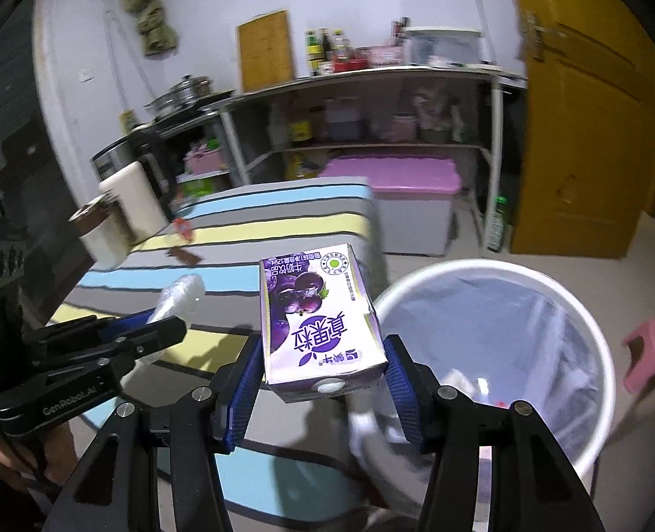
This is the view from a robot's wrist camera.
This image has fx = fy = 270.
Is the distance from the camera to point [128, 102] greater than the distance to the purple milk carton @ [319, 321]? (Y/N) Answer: Y
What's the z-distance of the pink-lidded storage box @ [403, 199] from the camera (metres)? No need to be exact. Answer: It's roughly 0.88 metres from the lens.
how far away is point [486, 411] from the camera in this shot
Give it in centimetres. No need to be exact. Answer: It's roughly 7 centimetres from the lens.
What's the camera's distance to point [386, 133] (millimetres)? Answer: Around 1049 millimetres.
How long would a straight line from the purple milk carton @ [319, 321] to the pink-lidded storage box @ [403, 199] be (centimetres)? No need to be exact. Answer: About 85 centimetres apart.
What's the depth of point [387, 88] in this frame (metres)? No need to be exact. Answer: 1.04 metres or so.
